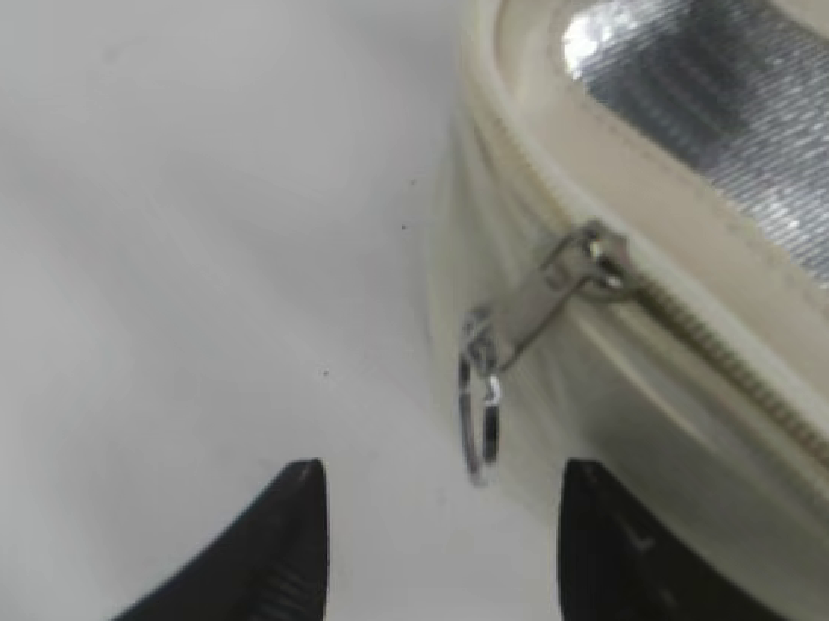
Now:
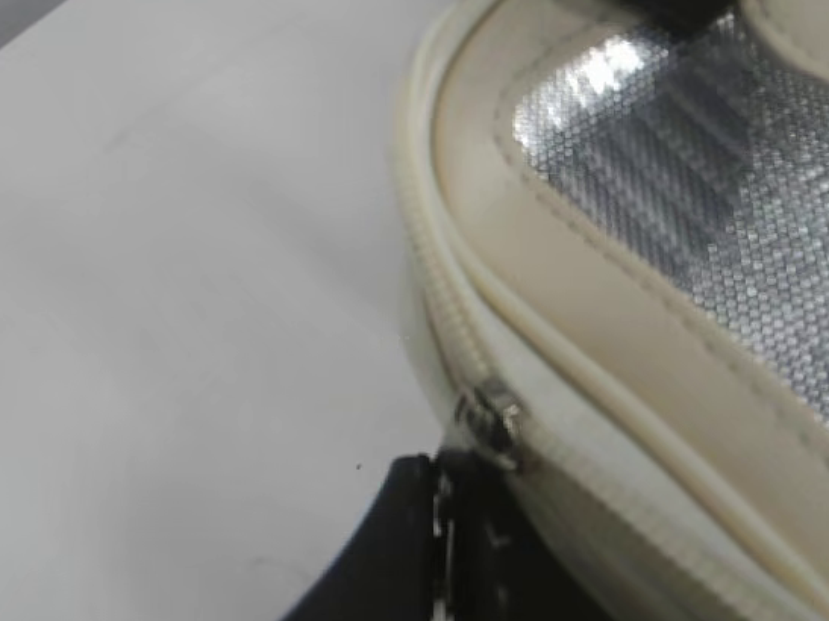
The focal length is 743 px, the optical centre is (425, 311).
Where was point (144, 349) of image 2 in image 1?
[140, 265]
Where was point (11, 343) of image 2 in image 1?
[4, 250]
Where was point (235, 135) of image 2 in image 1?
[237, 76]
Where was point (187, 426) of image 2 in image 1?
[180, 338]
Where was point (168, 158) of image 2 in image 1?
[170, 90]
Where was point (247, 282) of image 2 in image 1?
[244, 212]
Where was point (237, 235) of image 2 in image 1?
[235, 168]
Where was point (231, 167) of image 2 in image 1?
[231, 105]
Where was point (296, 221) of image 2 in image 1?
[293, 161]
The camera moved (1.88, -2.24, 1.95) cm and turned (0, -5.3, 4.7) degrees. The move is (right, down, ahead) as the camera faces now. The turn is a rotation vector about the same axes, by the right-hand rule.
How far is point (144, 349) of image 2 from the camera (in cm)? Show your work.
Same point in image 1: (140, 265)
Lens distortion: small
Corrected for the turn = (140, 265) rotated by (0, 5.3, -4.7) degrees = (214, 286)
Parallax in x = 214 − 144 = 70 px
Pixels from centre = 214 − 425 = -211 px
Depth = (focal length × move right − pixels from centre × move ahead) ÷ parallax = (743 × 1.88 − (-211) × 1.95) ÷ 70 = (1396.84 − (-411.45)) ÷ 70 = 1808.29 ÷ 70 = 25.8 cm
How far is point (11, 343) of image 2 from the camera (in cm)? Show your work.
Same point in image 1: (4, 250)
Lens distortion: small
Corrected for the turn = (4, 250) rotated by (0, 5.3, -4.7) degrees = (87, 283)
Parallax in x = 87 − 11 = 76 px
Pixels from centre = 87 − 425 = -338 px
Depth = (focal length × move right − pixels from centre × move ahead) ÷ parallax = (743 × 1.88 − (-338) × 1.95) ÷ 76 = (1396.84 − (-659.1)) ÷ 76 = 2055.94 ÷ 76 = 27.1 cm
